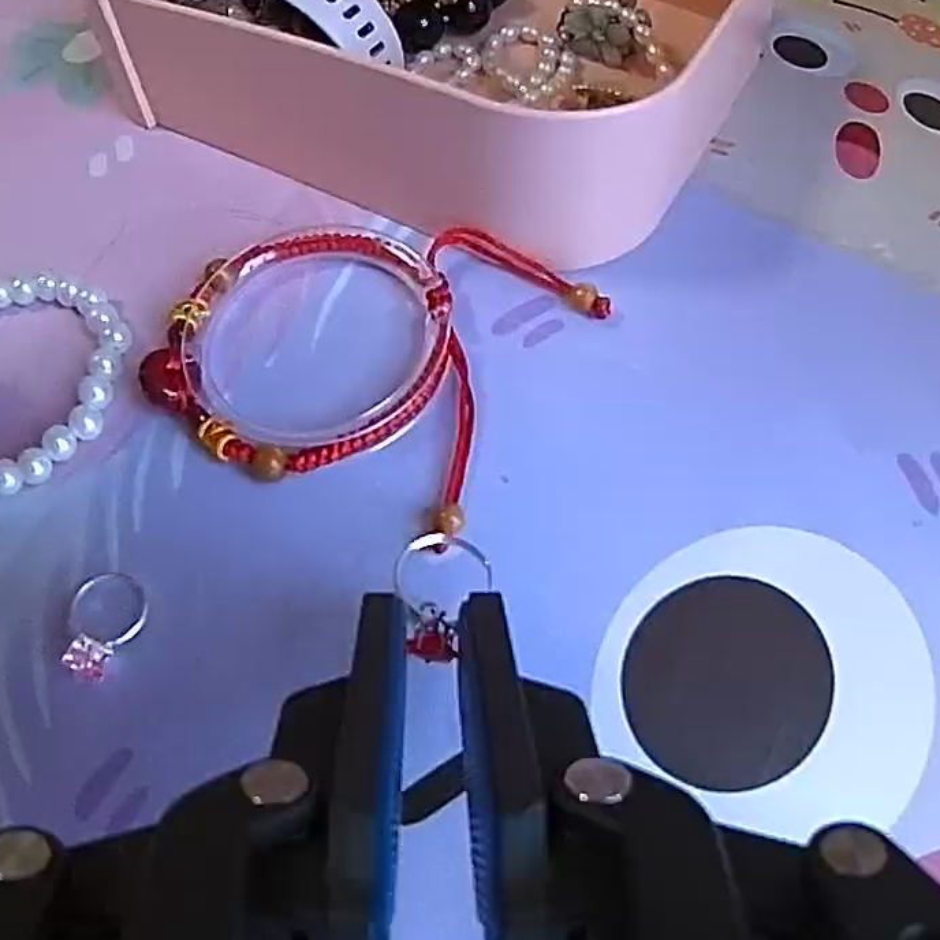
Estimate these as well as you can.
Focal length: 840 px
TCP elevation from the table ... 1.7 cm
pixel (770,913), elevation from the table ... 6.5 cm
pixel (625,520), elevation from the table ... 0.0 cm
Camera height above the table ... 14.6 cm
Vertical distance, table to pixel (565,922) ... 6.5 cm
